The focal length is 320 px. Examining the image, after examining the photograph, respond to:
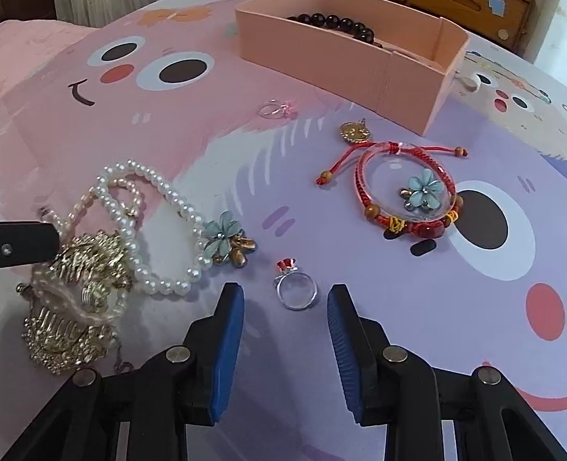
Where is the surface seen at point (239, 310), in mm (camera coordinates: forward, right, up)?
(104, -15, -27)

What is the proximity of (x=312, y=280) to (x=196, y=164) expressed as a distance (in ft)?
0.306

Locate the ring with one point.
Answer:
[297,289]

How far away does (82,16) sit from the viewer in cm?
130.8

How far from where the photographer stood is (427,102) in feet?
0.559

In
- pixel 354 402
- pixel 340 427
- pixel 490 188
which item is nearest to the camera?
pixel 354 402

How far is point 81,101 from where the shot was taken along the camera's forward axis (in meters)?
0.219

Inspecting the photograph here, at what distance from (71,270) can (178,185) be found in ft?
0.243

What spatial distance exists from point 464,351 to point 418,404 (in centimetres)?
8.0

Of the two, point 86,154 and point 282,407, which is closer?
point 282,407

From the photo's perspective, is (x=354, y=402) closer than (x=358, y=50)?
Yes

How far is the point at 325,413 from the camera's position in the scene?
0.107 m

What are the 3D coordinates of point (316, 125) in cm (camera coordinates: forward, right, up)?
(19.4, 2.1, 6.7)

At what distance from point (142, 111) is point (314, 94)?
126 millimetres

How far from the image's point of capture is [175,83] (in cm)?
22.3

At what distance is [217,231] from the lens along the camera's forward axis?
14.7 centimetres

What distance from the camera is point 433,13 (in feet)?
2.223

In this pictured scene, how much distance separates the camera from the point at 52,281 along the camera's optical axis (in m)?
0.129
